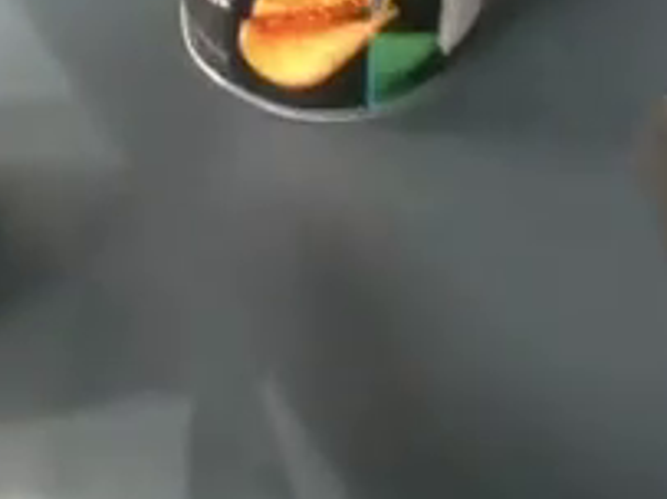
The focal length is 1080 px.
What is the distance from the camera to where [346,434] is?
0.196m

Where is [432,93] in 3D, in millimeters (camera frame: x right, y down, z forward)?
(20, -33, 233)

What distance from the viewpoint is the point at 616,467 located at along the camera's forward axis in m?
0.192

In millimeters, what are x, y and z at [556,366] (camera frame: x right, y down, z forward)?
(38, 20, 203)

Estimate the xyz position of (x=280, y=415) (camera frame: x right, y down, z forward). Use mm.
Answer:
(-10, 30, 199)

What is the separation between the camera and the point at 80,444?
195 millimetres

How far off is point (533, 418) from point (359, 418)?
30 mm

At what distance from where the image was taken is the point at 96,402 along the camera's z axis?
20.0cm

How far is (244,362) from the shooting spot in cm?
20.5

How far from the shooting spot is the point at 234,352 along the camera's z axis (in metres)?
0.206

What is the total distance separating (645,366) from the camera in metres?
0.201

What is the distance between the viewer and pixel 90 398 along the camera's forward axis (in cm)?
20.1

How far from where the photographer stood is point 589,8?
241mm

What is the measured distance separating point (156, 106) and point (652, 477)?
12.0cm

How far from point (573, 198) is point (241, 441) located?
80 mm

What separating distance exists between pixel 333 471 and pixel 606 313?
58mm

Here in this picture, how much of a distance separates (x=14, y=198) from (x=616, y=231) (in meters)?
0.121
